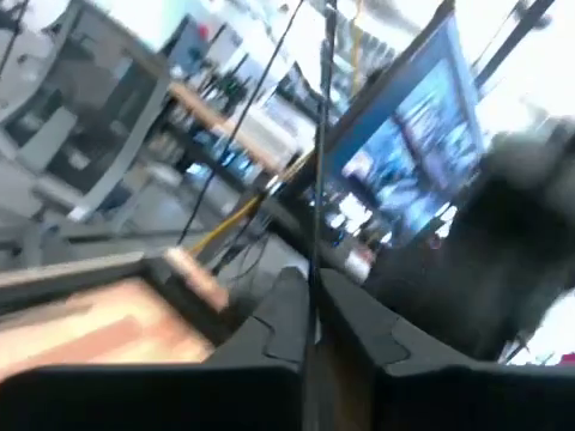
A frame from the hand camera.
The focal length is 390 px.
**Please report the distance between the lens and the point at (139,222). I need it in mm. No need to be exact.**
Approximately 2740 mm.

**Does the camera see the point at (38,28) at a greater distance than the point at (473,140)? Reply YES or NO.**
YES.

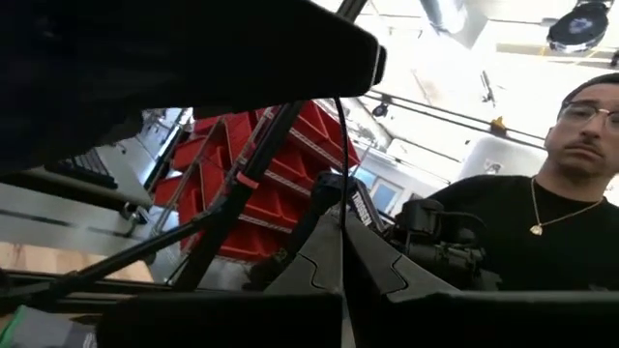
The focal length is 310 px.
**Please report the distance between the lens and the point at (574,269). I need it in mm. No need to be exact.**
Approximately 593 mm.

**Does the camera see the point at (441,53) at a greater distance than the point at (533,220)? Reply YES or NO.**
YES.

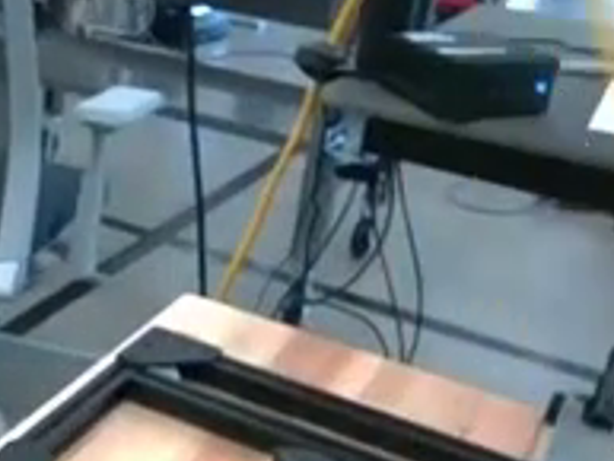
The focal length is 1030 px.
**Please report the distance between the lens and the point at (49,424). I need it in mm. No need to be exact.**
Approximately 684 mm.

**Does the camera see the point at (49,440) at a greater distance than the point at (564,325)? Reply YES or NO.**
NO.

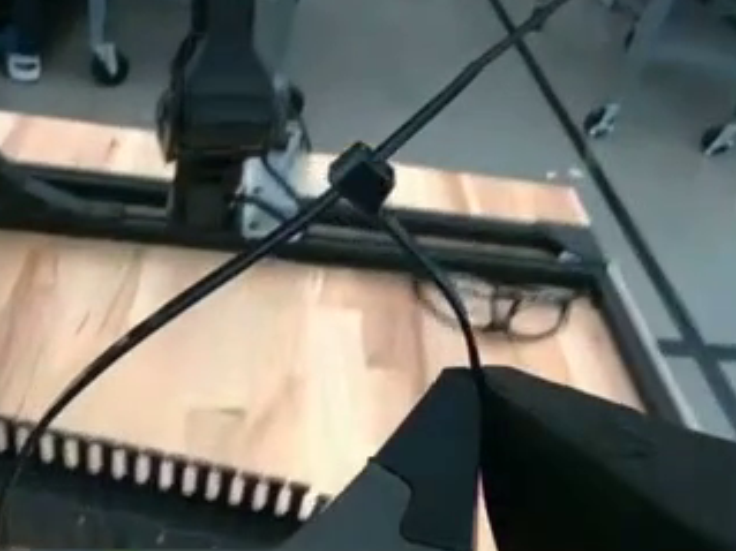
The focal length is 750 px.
**Please report the distance between the lens and the point at (506,542). I need it in mm. No need to be exact.**
Approximately 90 mm.

**Does the camera see the point at (111,63) at a greater distance than the point at (649,118)? Reply YES or NO.**
NO.

